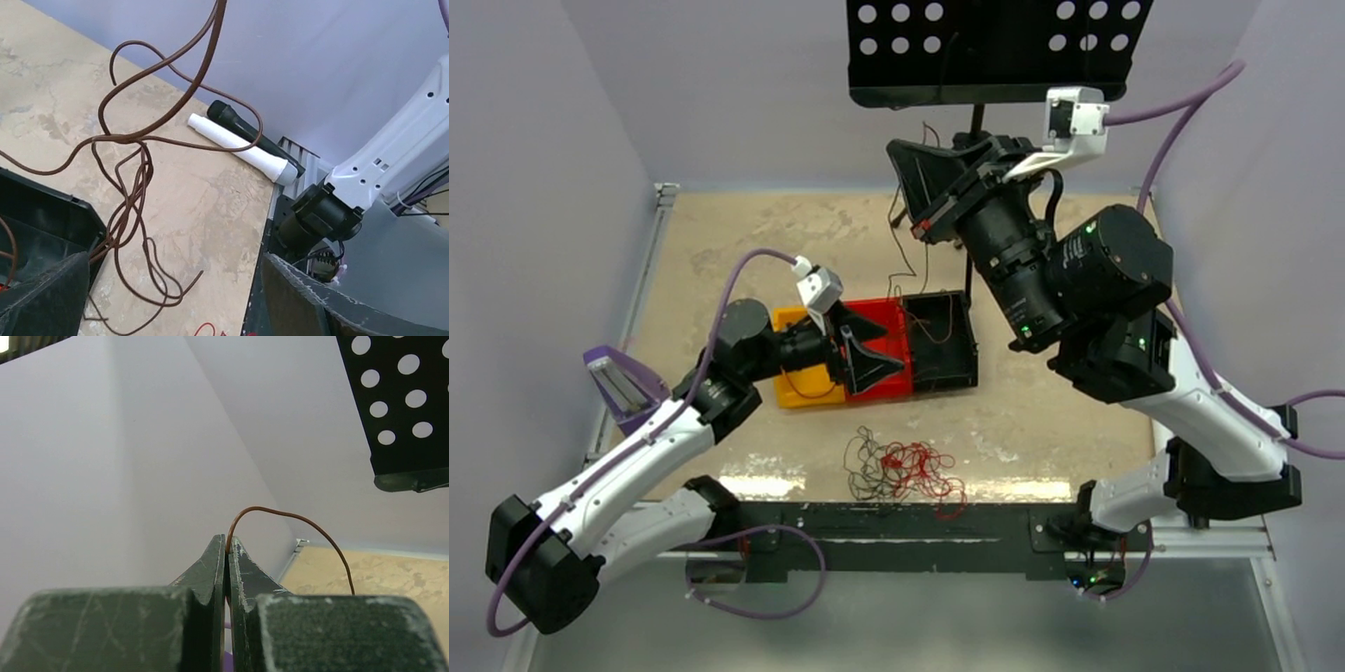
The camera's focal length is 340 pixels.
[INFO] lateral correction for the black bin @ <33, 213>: left
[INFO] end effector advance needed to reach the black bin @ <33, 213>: 17.7cm
